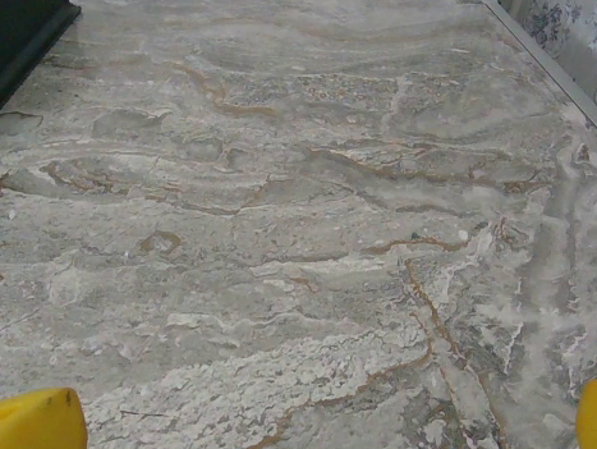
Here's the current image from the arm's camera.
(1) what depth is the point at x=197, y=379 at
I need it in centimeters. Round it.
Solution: roughly 16 cm
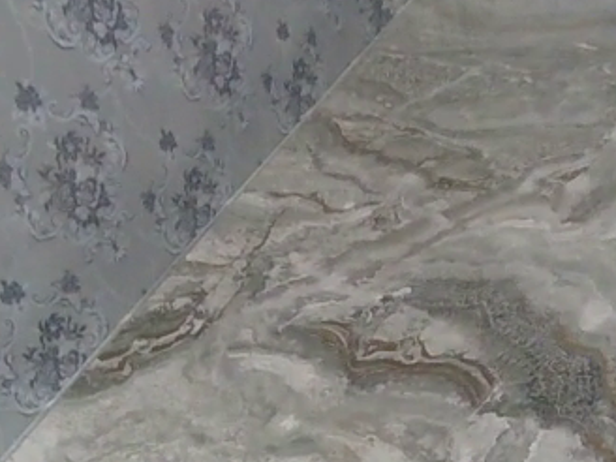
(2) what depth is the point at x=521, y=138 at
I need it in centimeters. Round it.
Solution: roughly 34 cm
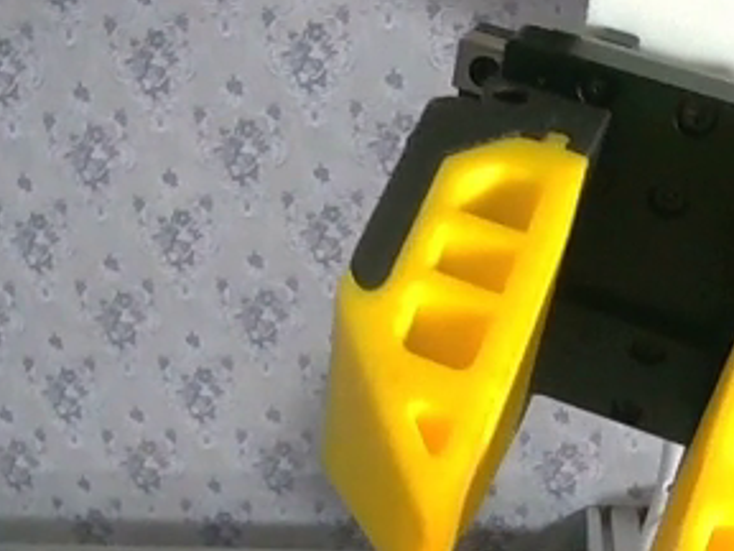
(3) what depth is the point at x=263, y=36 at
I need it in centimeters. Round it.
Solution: roughly 72 cm
